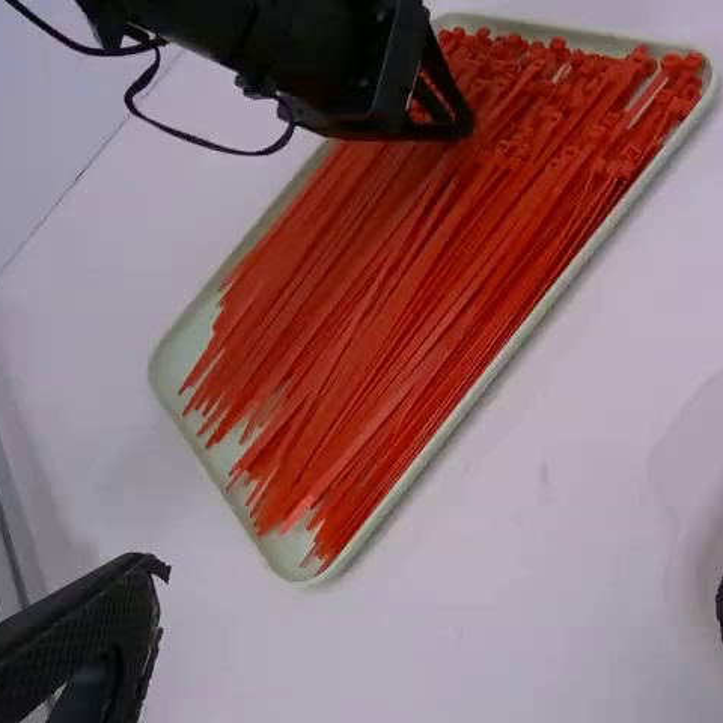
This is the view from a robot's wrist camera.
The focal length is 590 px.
How far would the fingers have to move in a straight line to touch the pale tray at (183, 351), in centimetres? A rough figure will do. Leave out the unit.
41
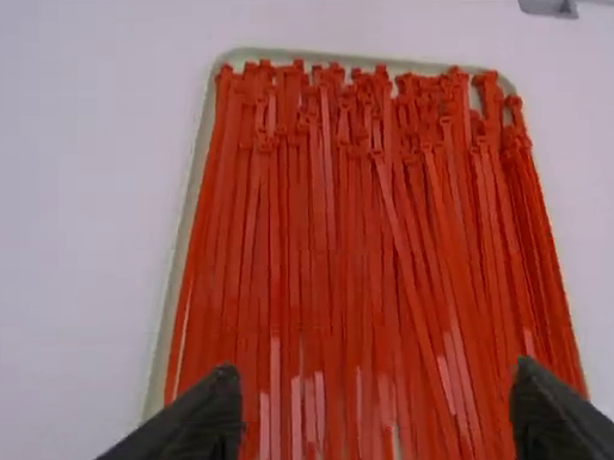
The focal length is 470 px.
How far would the fingers have to move in a straight line to touch the shallow tray at (203, 128), in centimetres? A rough figure will do. Leave out the unit.
30
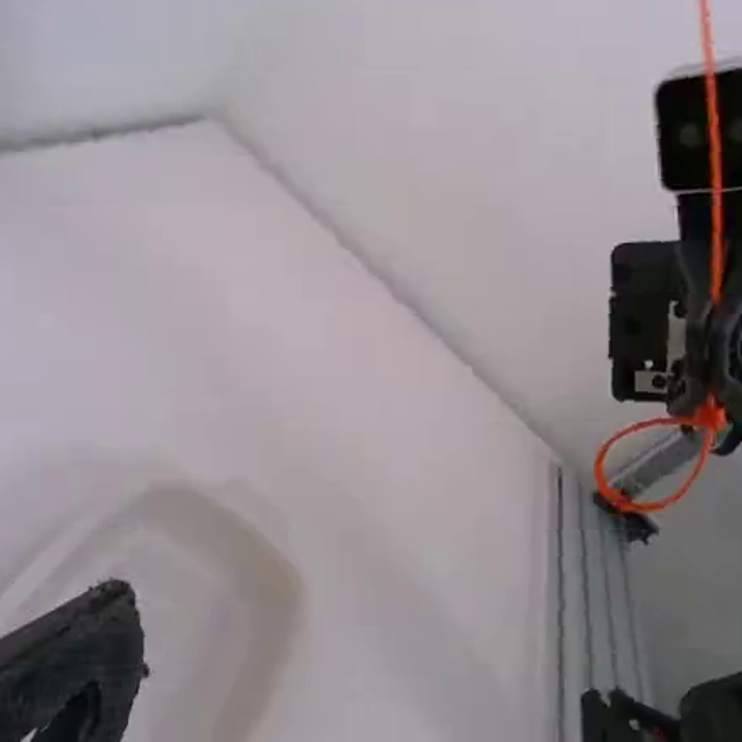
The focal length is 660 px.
How far would the fingers have to move in a straight line to touch the dish at (161, 572), in centimetres? A rough figure will do. Leave out the unit.
37
